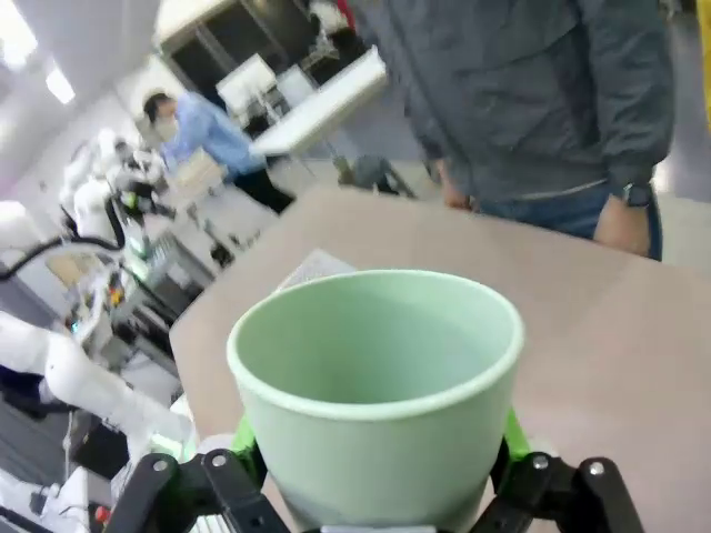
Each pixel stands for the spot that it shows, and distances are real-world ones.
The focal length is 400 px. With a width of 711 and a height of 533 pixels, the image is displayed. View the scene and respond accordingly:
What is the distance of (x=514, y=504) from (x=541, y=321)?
0.394 meters

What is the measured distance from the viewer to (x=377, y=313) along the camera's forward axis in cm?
13.1

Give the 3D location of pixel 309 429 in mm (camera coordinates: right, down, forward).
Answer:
(-7, 28, 73)

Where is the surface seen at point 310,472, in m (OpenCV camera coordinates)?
(-0.008, 0.041, 0.080)

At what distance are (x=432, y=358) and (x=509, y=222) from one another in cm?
52.1

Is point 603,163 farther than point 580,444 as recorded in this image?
Yes

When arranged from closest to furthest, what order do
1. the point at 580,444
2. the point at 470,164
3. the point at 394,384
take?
1. the point at 394,384
2. the point at 580,444
3. the point at 470,164

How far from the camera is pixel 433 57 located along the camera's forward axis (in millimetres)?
458

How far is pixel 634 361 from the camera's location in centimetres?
31.2

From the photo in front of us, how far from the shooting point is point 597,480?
0.077 metres

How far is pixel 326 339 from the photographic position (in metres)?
0.131

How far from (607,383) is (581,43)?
0.363 metres

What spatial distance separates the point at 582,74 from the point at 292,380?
1.532ft

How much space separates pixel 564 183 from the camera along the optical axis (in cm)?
49.8

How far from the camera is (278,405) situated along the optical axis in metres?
0.074

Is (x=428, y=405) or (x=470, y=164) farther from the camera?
(x=470, y=164)

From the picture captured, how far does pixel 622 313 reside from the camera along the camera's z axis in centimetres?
35.3

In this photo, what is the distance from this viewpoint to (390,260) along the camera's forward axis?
75.2cm

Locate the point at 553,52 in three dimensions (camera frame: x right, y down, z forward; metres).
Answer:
(0.231, -0.255, 0.365)

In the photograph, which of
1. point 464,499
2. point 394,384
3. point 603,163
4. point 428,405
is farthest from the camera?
point 603,163

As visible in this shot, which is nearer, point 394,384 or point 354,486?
point 354,486

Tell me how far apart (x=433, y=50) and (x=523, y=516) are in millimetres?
511
